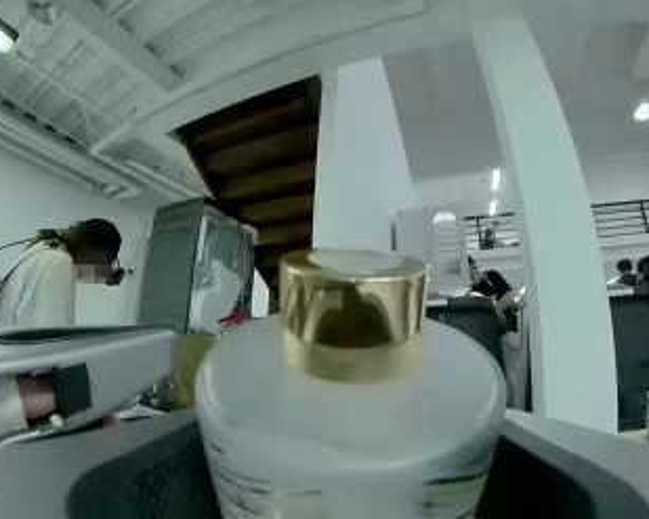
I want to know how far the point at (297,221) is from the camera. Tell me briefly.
Looks like 9.4 ft.
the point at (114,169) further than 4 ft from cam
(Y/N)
Y
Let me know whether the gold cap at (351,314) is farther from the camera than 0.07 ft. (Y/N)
Y
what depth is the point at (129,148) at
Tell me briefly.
Somewhere near 8.7 ft.
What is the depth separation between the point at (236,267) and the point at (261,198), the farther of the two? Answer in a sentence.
It's 2.2 ft deeper.
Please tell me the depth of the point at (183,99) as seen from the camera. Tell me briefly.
About 6.5 ft.
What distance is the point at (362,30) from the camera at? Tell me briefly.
Maybe 4.7 ft.
